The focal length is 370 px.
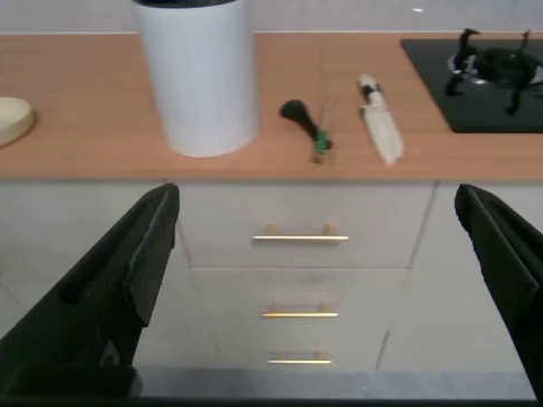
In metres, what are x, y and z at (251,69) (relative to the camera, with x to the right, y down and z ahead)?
(-0.024, -0.173, 0.478)

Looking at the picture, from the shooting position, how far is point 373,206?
52.1 cm

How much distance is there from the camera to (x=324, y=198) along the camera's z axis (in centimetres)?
51.7

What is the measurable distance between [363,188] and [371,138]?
0.075 m

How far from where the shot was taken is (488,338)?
782 mm

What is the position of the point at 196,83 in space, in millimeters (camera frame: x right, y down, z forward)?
(-85, -138, 429)

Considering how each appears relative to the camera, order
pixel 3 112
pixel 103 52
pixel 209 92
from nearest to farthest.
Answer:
pixel 209 92
pixel 3 112
pixel 103 52

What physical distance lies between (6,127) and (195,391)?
2.614 feet

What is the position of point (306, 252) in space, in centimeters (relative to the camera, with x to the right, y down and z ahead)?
(5.8, 8.0, 60.7)

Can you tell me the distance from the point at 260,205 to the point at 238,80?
6.85 inches

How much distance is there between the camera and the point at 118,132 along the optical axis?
54.8cm

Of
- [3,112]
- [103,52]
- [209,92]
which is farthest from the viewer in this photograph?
[103,52]

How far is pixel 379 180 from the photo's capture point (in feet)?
1.590

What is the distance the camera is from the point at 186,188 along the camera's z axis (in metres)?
0.522

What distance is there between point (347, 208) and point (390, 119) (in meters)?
0.148

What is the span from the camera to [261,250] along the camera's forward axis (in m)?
0.611

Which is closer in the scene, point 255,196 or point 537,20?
point 255,196

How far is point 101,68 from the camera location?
29.09 inches

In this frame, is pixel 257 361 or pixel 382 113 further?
pixel 257 361

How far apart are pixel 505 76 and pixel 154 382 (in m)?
1.101

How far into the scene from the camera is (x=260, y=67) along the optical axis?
2.365 feet

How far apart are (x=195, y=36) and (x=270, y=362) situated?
2.578 feet

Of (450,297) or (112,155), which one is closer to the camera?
(112,155)
